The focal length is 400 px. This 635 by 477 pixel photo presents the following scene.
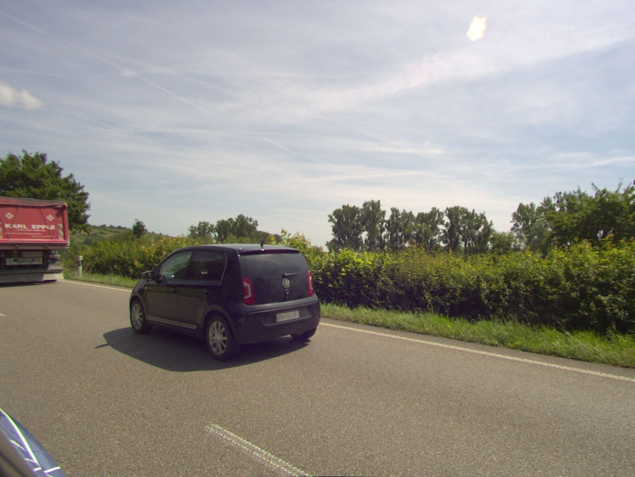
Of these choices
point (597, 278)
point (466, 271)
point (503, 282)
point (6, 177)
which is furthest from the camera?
point (6, 177)

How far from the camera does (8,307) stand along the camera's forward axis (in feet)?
33.1

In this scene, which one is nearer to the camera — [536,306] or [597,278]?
[597,278]

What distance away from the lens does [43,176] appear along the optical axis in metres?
29.5

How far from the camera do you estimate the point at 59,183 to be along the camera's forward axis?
32.6m

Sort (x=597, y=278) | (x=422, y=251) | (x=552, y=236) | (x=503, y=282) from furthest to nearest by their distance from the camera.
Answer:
(x=552, y=236), (x=422, y=251), (x=503, y=282), (x=597, y=278)

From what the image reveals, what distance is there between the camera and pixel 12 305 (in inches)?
404

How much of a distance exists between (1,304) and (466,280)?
11517 mm

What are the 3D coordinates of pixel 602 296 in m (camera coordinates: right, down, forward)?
(4.80, 0.95, 6.45)

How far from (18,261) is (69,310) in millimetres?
6377

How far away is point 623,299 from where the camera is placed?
6.30 metres

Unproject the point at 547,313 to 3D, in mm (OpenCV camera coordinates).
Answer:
(4257, 1341, 7147)

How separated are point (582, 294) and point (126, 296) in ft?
38.0

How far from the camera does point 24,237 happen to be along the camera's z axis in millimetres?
13456

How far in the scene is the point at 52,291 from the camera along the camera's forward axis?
13.6 m

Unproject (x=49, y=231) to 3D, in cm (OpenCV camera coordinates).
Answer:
(-918, -22, 1404)

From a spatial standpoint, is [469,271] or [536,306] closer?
[536,306]

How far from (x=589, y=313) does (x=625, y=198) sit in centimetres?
2035

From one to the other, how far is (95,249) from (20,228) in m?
8.07

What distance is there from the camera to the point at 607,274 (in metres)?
6.62

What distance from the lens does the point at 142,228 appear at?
63128 mm

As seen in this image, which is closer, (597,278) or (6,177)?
(597,278)

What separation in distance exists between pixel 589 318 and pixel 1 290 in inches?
673
